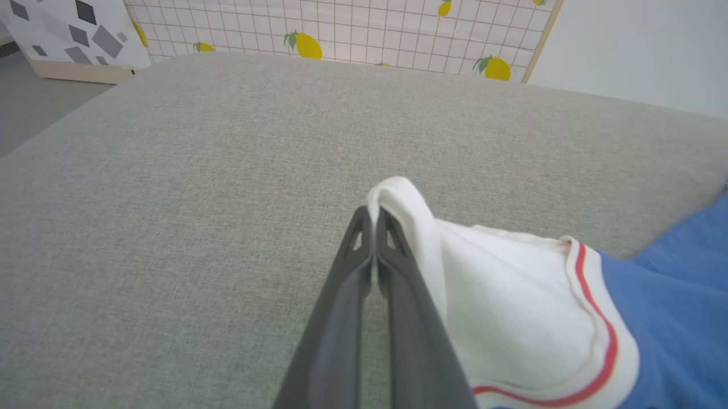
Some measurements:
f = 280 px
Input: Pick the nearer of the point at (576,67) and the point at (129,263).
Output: The point at (129,263).
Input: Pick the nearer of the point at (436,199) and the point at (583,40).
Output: The point at (436,199).
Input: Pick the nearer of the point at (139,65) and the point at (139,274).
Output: The point at (139,274).
